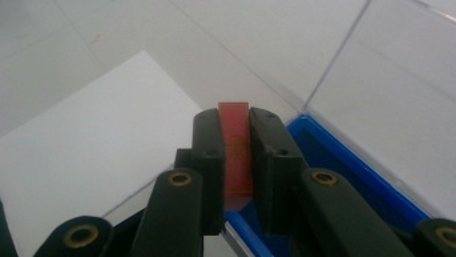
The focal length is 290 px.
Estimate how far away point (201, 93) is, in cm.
22.5
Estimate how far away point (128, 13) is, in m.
0.28
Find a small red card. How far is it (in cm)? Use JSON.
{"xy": [235, 151], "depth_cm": 9.6}
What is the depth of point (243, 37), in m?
0.25
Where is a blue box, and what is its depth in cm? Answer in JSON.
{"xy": [352, 171], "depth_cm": 16.4}
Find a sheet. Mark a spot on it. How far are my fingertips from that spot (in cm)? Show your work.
Where the fingertips would meet: at (231, 133), depth ≈ 11.2 cm
Sheet: at (87, 157), depth ≈ 20.6 cm
Forward = object depth − fingertip depth = 20.6 − 11.2 = 9.4 cm
Right of the fingertips ≈ -9.5 cm
Down from the fingertips ≈ 2.3 cm
Distance = √(forward² + right² + down²) = √(9.4² + (-9.5)² + 2.3²) = 13.6 cm
